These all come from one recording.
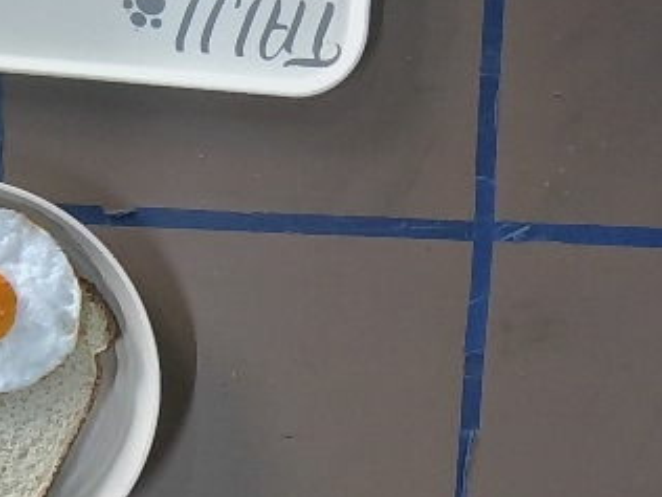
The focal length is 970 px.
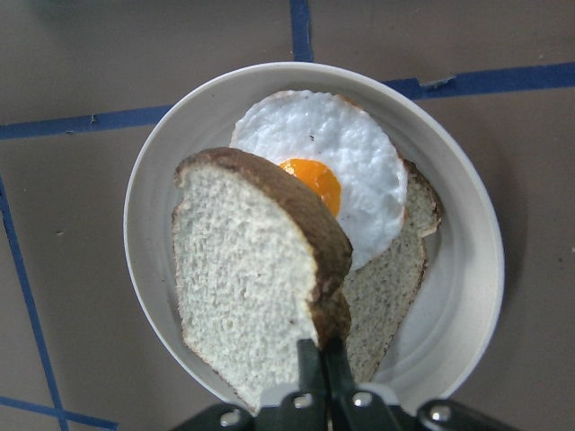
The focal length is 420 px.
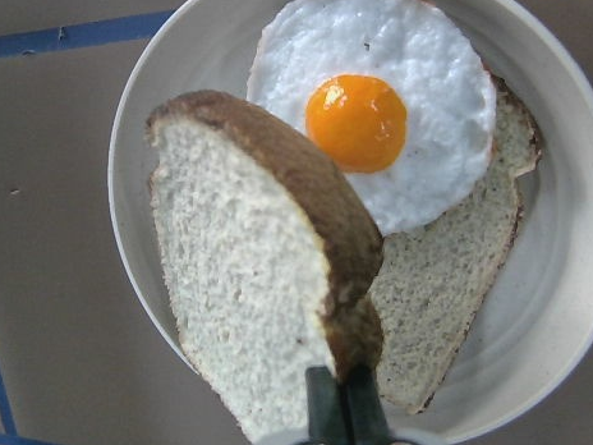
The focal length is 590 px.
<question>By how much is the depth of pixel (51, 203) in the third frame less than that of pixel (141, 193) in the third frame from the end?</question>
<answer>0.179 m</answer>
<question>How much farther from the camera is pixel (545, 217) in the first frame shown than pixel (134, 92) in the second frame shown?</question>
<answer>0.242 m</answer>
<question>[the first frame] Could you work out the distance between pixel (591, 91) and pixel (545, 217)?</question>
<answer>~0.065 m</answer>
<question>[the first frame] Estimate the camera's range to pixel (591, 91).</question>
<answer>~0.483 m</answer>
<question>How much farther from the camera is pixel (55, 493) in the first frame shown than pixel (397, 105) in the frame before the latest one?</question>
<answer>0.308 m</answer>
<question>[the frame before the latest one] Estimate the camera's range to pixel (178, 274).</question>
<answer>~0.214 m</answer>
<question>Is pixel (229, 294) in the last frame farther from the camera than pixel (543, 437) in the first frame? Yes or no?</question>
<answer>no</answer>
